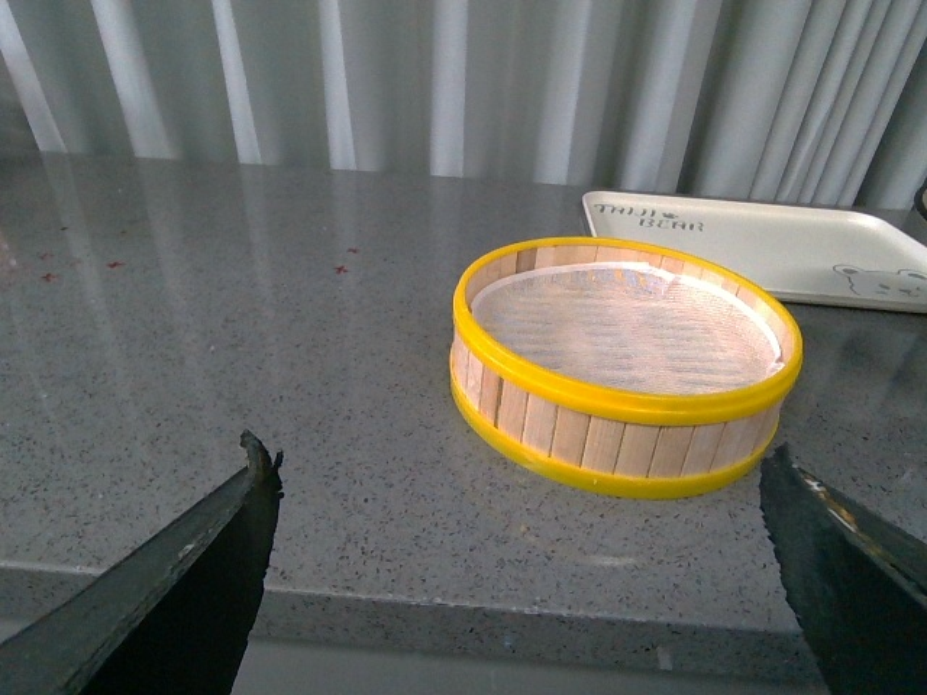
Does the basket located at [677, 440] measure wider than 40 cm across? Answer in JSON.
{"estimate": false}

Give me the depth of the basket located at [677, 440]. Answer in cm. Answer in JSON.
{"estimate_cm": 29.5}

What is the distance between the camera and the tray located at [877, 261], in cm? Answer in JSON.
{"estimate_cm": 64.0}

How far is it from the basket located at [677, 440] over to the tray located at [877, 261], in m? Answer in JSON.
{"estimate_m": 0.516}

